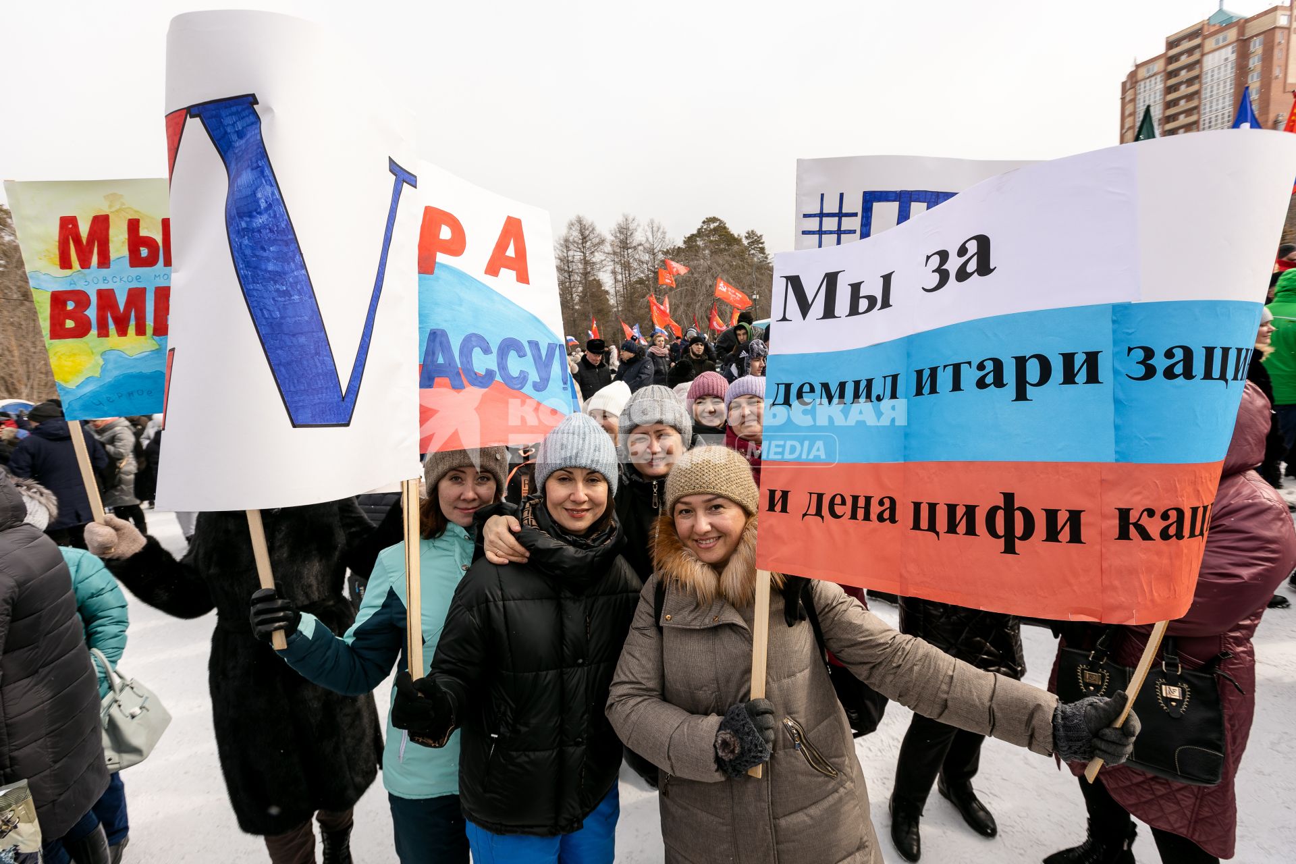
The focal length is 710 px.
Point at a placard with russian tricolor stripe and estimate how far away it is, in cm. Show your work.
Position in the image: (486, 319)
Opposite edges: (470, 184), (499, 443)
Size in the image = √((499 - 470)² + (443 - 184)²) = 261 px
Real size ≈ 62.8 cm
Distance from the camera = focal length × real size / size in the image = 710 × 62.8 / 261 = 170.8 cm
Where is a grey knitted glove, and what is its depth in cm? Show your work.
Position in the image: (1094, 730)
Opposite edges: (1054, 734), (1139, 727)
Size in the image = √((1139 - 1054)² + (734 - 727)²) = 85 px
Real size ≈ 13.4 cm
Distance from the camera = focal length × real size / size in the image = 710 × 13.4 / 85 = 111.9 cm
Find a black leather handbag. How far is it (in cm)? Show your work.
Position in the image: (1159, 707)
Opposite edges: (1064, 648), (1224, 754)
Size in the image = √((1224 - 1064)² + (754 - 648)²) = 192 px
Real size ≈ 38.2 cm
Distance from the camera = focal length × real size / size in the image = 710 × 38.2 / 192 = 141.3 cm
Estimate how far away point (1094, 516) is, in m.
1.024
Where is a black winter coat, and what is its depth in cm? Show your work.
Position in the image: (536, 678)
Opposite edges: (518, 833), (539, 499)
Size in the image = √((539 - 518)² + (833 - 499)²) = 335 px
Real size ≈ 62.5 cm
Distance from the camera = focal length × real size / size in the image = 710 × 62.5 / 335 = 132.5 cm
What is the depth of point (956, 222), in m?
1.123
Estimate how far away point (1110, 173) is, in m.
0.993
